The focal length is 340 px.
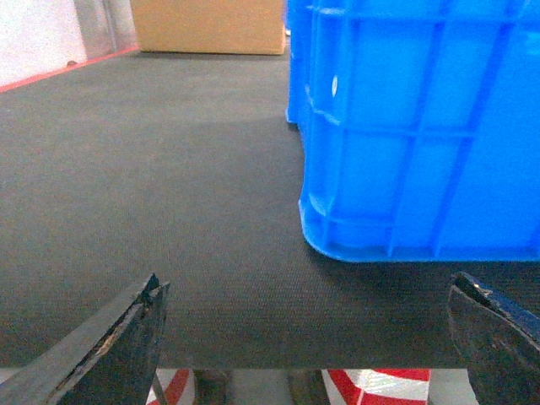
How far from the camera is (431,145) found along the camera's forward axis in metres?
0.175

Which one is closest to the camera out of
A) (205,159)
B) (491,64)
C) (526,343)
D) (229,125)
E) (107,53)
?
(526,343)

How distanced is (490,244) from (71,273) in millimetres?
268

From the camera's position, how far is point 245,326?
19.7cm

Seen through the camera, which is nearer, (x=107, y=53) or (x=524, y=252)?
(x=524, y=252)

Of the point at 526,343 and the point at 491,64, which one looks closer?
the point at 526,343

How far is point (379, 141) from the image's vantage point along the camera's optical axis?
176mm

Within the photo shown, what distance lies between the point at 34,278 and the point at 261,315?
14.9 cm

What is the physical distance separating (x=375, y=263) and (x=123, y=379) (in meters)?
0.177

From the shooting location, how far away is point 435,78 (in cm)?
15.7

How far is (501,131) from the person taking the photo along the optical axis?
0.555 feet

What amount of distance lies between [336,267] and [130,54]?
105.8cm

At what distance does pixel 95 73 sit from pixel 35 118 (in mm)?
347

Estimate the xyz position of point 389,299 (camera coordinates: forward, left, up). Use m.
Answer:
(0.202, -0.067, -0.053)

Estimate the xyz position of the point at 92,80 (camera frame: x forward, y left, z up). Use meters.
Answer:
(0.721, 0.390, 0.277)

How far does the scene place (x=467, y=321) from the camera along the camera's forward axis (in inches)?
3.64

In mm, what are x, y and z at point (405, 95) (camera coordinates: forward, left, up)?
(162, -62, 55)

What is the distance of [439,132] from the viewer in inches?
6.65

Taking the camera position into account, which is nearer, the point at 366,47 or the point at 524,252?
the point at 366,47

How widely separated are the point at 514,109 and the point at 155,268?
0.220m

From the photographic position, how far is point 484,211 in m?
0.197

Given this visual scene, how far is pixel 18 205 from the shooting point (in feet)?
0.927

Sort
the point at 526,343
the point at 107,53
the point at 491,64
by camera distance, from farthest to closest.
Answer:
the point at 107,53 > the point at 491,64 > the point at 526,343
